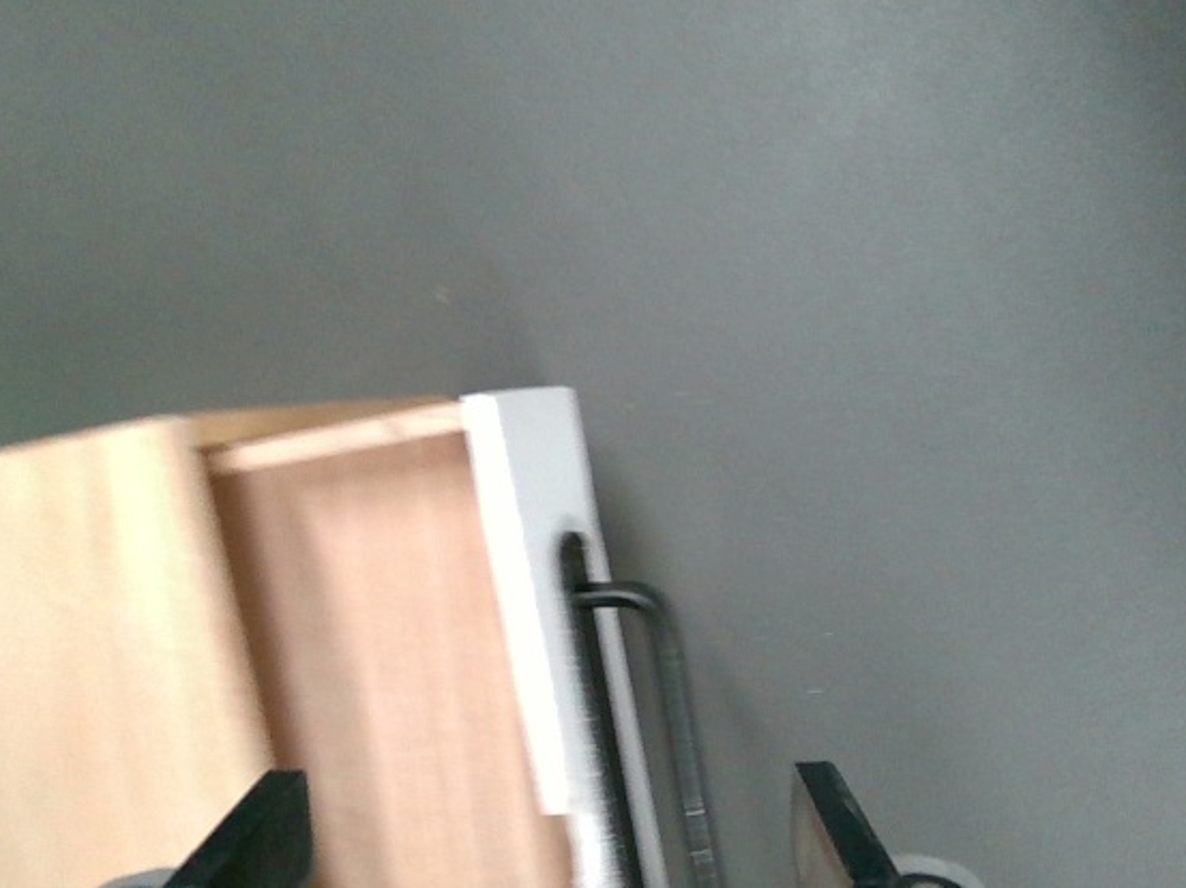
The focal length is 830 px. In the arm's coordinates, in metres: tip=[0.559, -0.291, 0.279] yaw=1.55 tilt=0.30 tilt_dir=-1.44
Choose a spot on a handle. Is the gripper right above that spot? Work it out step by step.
Handle: at (670, 663)
Spot straight below the gripper: (748, 552)
Error right in the picture ≈ -0.009 m
Error up in the picture ≈ -0.014 m
Picture right, in the arm's axes = (cos(yaw), sin(yaw)) = (cos(1.55), sin(1.55)) = (0.021, 1.000)
Picture up, in the arm's axes = (-sin(yaw), cos(yaw)) = (-1.000, 0.021)
Move = error right * picture right + error up * picture up = -0.009 * (0.021, 1.000) + (-0.014) * (-1.000, 0.021) = (0.014, -0.009) m
Target = tip + move = (0.559, -0.291) + (0.014, -0.009) = (0.573, -0.300) m
Distance to move = sqrt(0.014^2 + (-0.009)^2) = 0.017 m
Lined up (within 0.02 m)? 0.017 < 0.02, so yes
